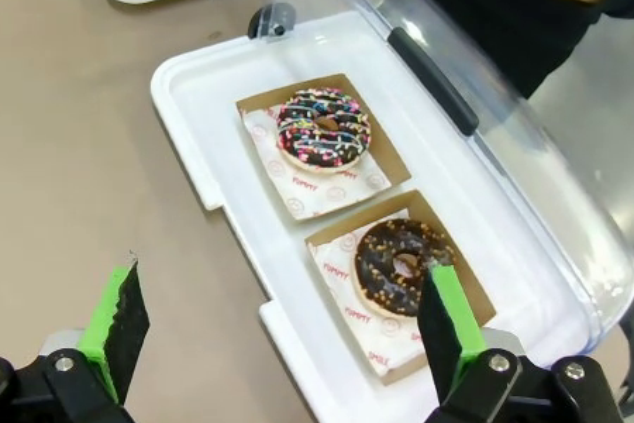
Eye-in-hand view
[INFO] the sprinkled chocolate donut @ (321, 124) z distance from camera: 0.496 meters.
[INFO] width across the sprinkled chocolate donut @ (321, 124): 0.091 meters.
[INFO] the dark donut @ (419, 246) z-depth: 0.440 meters.
